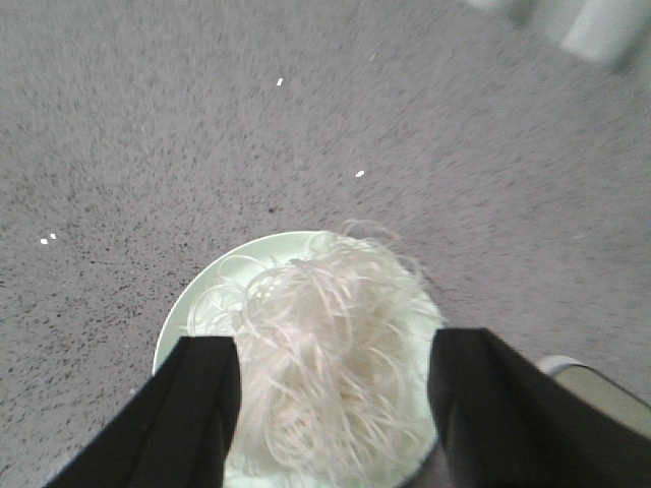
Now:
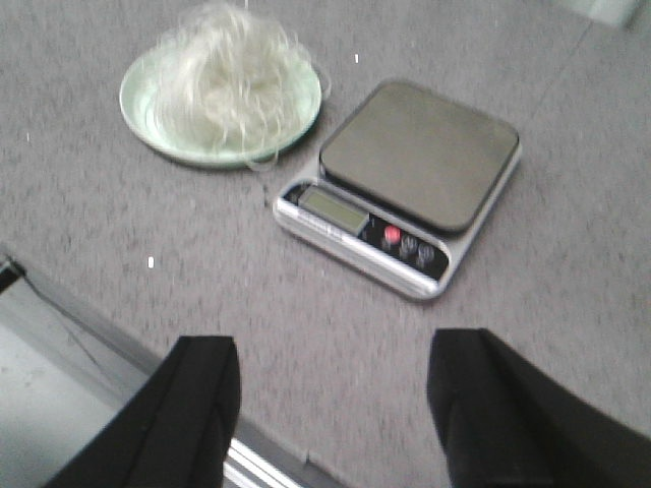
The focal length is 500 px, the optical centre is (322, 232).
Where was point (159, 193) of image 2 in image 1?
out of view
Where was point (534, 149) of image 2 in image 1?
out of view
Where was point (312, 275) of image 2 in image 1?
out of view
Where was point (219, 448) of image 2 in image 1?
on the gripper
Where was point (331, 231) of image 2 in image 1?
out of view
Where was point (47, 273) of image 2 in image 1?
out of view
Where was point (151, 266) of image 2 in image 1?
out of view
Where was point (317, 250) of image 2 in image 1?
out of view
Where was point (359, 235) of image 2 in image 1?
out of view
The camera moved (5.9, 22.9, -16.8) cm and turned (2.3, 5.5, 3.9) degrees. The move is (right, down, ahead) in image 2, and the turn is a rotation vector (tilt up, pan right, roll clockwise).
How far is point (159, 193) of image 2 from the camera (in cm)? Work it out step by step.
Same point in image 1: out of view, so can't triangulate
Estimated depth ≈ 41.9 cm
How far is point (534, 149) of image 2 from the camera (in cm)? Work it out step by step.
Same point in image 1: out of view, so can't triangulate
Estimated depth ≈ 48.8 cm
